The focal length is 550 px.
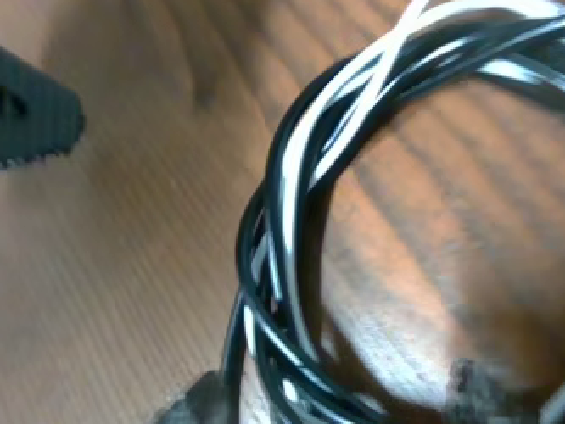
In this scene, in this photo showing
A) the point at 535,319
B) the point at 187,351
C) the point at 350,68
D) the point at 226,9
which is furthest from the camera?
the point at 226,9

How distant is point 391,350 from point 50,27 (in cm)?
20.0

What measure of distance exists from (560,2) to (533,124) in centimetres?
3.4

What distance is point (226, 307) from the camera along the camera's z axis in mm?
171

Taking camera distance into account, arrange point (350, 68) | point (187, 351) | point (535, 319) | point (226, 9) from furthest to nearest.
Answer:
point (226, 9)
point (187, 351)
point (350, 68)
point (535, 319)

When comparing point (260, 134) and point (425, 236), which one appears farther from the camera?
point (260, 134)

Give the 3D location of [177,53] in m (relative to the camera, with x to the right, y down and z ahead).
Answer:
(-0.038, -0.057, 0.205)

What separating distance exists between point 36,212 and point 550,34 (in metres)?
0.19

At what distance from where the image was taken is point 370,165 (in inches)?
6.21

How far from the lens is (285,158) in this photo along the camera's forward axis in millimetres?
157

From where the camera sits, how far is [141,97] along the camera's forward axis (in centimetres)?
20.9

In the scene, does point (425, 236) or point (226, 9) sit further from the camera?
point (226, 9)

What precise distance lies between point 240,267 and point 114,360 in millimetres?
63

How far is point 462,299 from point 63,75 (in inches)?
7.22

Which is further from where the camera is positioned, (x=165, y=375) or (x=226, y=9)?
(x=226, y=9)

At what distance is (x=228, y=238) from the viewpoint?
0.18 meters

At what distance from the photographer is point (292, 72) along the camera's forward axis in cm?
17.8

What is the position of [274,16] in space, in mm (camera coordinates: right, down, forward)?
(-2, -66, 187)

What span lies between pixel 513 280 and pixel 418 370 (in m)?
0.03

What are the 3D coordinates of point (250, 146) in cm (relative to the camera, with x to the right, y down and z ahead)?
(-1.0, -2.1, 18.0)

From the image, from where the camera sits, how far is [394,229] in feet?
0.49

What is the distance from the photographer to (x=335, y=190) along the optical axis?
162mm

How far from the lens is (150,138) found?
0.663 ft
